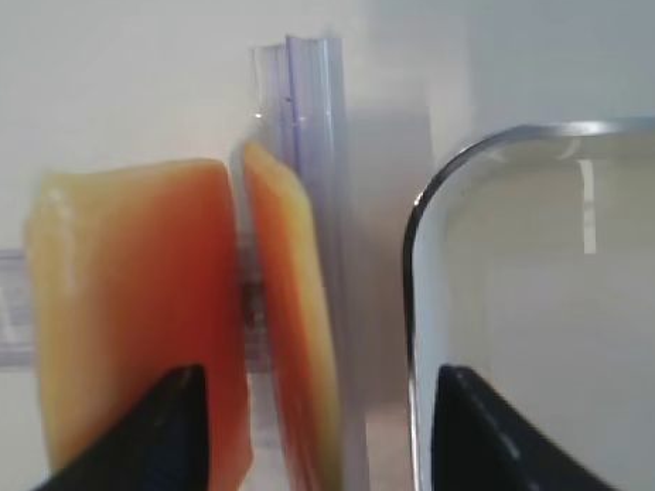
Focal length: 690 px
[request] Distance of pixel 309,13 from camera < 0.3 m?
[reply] yes
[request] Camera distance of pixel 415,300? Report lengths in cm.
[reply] 18.7 cm
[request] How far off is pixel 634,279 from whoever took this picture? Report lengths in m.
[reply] 0.181 m
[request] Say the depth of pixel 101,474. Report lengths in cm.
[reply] 8.2 cm
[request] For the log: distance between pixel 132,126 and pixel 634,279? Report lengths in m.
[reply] 0.138 m
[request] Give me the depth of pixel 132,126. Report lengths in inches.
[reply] 7.3 in
